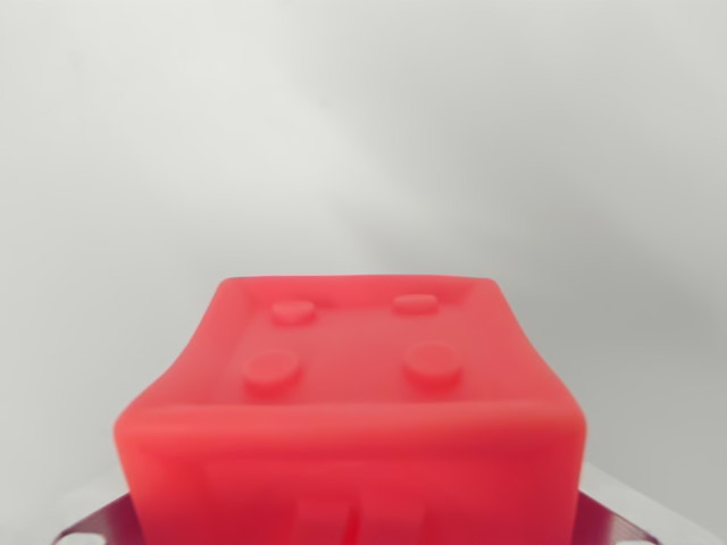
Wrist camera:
Q1. Depth of the spot at pixel (x=613, y=28) from the viewer? I need it in cm.
A1. ~19.1 centimetres

Q2. The spot at pixel (x=660, y=218) to the spot at pixel (x=287, y=338), how far? I need it in cm.
A2. ~16.8 centimetres

Q3. Which is more close to camera, the spot at pixel (x=16, y=56) or the spot at pixel (x=5, y=393)?
A3. The spot at pixel (x=16, y=56)

Q4. which one is more distant the spot at pixel (x=485, y=303) or the spot at pixel (x=660, y=218)
A4. The spot at pixel (x=660, y=218)

Q5. What's the range from the camera to the spot at pixel (x=287, y=338)? I need it in cm.
A5. ~9.2 centimetres

Q6. Give the depth of the spot at pixel (x=458, y=519) relative to the camera. I need it in cm.
A6. ~7.8 centimetres

Q7. Work out how far the spot at pixel (x=5, y=393) is from the spot at pixel (x=485, y=303). I need it in cm.
A7. ~20.9 centimetres

